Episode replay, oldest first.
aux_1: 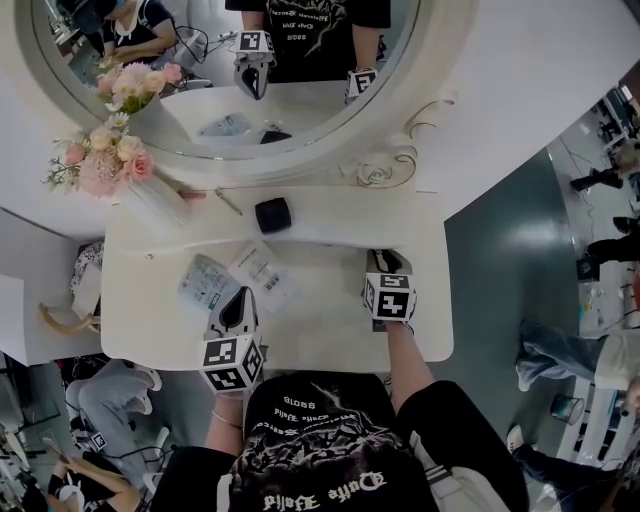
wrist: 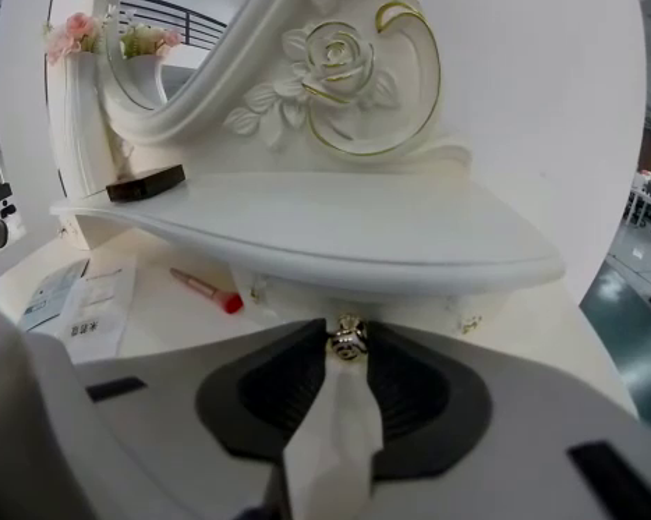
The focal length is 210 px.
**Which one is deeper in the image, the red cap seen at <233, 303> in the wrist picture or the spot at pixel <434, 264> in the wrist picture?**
red cap seen at <233, 303> in the wrist picture

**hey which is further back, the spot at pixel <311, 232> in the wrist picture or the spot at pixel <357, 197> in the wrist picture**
spot at pixel <357, 197> in the wrist picture

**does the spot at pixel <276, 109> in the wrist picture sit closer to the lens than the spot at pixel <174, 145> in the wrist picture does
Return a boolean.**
true

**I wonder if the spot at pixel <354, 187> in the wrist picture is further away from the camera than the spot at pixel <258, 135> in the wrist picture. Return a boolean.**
false

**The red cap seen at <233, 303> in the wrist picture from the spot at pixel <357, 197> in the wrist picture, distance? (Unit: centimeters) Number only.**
13

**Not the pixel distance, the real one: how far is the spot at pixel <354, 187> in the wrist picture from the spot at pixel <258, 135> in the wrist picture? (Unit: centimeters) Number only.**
12

